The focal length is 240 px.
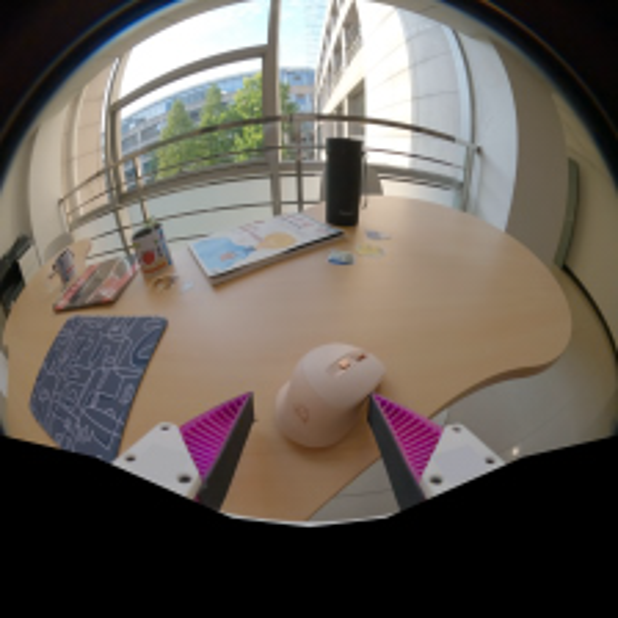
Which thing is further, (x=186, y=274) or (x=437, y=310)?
(x=186, y=274)

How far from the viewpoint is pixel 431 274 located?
15.07 inches

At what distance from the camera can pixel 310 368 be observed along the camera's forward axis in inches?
7.11

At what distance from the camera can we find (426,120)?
1.699 metres

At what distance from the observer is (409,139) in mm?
1335

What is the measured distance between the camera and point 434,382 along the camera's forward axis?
0.723 ft

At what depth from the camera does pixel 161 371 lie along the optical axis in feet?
0.768

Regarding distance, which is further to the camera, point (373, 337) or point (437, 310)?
point (437, 310)

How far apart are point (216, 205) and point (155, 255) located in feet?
4.933

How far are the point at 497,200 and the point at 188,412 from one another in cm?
196.4

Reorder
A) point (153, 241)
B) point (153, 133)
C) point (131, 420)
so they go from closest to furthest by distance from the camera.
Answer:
1. point (131, 420)
2. point (153, 241)
3. point (153, 133)

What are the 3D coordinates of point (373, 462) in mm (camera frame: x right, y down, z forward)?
(53, 126, 163)

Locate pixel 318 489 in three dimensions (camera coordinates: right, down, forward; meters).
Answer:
(0.007, 0.141, 0.147)

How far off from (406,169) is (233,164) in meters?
1.306

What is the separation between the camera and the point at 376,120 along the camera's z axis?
1213mm

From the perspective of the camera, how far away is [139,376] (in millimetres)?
221

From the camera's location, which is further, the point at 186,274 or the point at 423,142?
the point at 423,142

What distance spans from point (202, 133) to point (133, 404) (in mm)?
1803

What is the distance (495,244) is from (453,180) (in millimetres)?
1466

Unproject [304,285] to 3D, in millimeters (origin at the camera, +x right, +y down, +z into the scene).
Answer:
(-7, -34, 358)

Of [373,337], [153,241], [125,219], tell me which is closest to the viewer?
[373,337]

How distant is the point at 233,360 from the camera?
251mm

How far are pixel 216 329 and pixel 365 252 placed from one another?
301 millimetres
